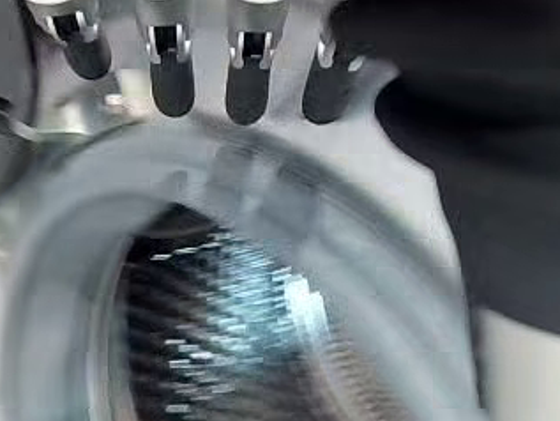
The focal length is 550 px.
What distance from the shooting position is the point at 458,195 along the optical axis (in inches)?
3.05

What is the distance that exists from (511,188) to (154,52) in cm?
11.6

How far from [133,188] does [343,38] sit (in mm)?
210

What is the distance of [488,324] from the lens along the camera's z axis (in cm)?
9.1

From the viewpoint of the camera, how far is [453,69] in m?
0.065

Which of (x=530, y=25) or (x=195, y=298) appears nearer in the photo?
(x=530, y=25)

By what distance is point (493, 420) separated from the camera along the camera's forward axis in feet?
0.340

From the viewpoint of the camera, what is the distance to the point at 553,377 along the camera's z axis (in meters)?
0.087

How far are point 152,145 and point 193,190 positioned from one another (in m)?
0.031

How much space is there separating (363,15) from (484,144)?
0.022 metres

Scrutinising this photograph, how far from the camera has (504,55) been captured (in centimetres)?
6.0

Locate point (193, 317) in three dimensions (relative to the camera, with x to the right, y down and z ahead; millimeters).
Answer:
(-87, 106, 551)

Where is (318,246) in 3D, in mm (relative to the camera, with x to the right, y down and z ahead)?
(15, 14, 218)

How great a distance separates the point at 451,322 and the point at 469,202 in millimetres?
127

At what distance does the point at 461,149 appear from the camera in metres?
0.072

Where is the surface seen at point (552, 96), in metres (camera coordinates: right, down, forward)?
(0.028, -0.012, 0.061)

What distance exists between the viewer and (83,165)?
0.912 ft

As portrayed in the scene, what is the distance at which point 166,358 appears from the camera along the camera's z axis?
53.5cm

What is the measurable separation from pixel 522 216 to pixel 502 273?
0.038ft
